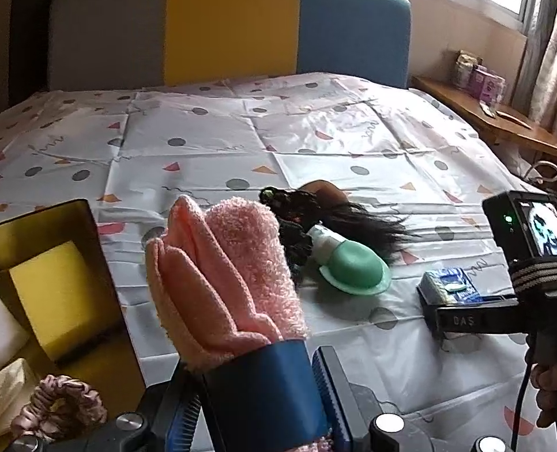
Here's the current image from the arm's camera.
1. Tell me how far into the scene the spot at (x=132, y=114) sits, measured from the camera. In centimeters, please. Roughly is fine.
Roughly 61 centimeters
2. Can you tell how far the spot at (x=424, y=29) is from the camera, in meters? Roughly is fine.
Roughly 1.24 meters
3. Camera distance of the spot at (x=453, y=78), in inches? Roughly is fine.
Roughly 53 inches
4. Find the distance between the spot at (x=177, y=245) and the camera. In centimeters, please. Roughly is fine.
Roughly 11 centimeters
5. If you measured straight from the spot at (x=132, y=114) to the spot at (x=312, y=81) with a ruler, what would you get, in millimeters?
Roughly 471 millimeters
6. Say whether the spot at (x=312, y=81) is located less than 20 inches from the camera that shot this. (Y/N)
N
